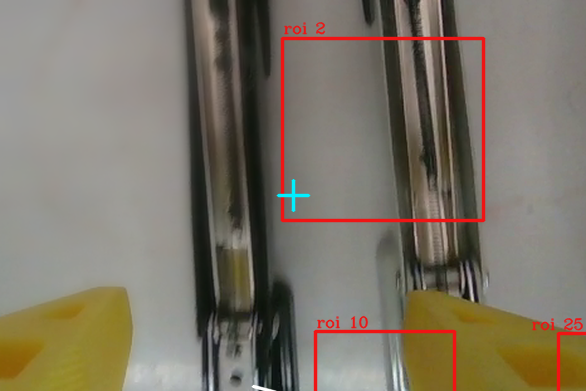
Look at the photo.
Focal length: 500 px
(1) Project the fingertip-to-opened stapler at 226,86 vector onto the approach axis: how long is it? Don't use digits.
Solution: sixty-nine millimetres
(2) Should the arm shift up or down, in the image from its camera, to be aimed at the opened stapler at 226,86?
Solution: up
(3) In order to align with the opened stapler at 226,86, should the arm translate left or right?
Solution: left
